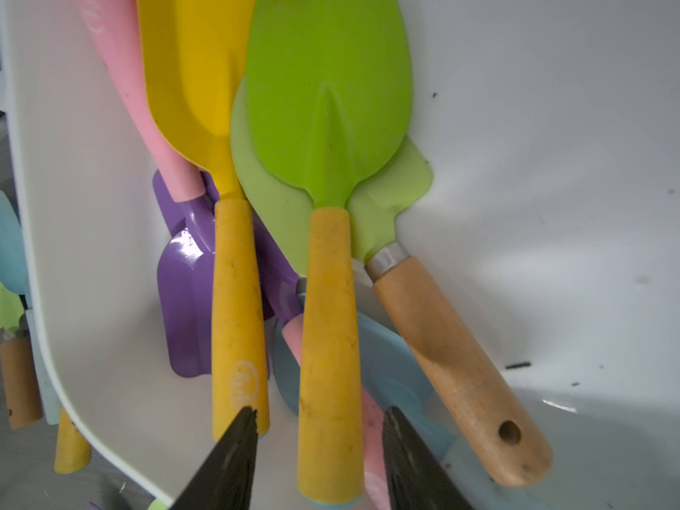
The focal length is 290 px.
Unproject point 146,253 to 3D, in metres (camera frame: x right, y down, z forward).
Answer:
(-0.110, -0.001, 0.155)

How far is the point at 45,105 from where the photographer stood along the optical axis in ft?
0.367

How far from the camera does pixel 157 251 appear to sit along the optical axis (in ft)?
0.521

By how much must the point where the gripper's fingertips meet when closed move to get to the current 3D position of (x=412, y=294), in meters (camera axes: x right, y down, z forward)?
(0.034, -0.036, 0.023)

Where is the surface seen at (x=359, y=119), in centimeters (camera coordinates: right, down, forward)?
(0.7, -4.8, 11.0)

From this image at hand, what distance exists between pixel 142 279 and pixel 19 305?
0.251 meters

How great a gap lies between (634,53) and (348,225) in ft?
0.347

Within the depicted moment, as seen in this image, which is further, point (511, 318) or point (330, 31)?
point (511, 318)

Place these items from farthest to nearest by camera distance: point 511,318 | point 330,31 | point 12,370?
point 12,370
point 511,318
point 330,31

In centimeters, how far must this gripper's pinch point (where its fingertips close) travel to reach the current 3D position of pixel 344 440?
0.9

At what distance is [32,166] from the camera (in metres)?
0.113

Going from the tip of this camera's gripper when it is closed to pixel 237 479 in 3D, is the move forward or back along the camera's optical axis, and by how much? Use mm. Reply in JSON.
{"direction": "back", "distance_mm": 24}

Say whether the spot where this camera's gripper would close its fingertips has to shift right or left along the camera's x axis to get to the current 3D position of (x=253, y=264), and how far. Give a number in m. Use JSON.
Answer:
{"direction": "left", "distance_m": 0.037}

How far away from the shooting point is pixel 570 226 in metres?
0.113

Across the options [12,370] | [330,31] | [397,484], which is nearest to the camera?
[397,484]

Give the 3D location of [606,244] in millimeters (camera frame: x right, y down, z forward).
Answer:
(97, -4, 110)

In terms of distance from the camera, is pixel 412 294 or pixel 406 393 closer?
pixel 412 294

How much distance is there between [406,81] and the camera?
109 millimetres

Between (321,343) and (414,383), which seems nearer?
(321,343)

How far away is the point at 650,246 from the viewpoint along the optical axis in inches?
4.19

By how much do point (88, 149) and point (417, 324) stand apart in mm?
164

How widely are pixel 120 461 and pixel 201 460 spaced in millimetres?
36

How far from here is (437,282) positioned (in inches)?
5.26

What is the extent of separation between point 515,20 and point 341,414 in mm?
143

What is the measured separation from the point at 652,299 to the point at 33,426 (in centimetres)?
57.2

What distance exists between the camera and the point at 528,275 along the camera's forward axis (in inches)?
4.75

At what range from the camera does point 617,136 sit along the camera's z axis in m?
0.104
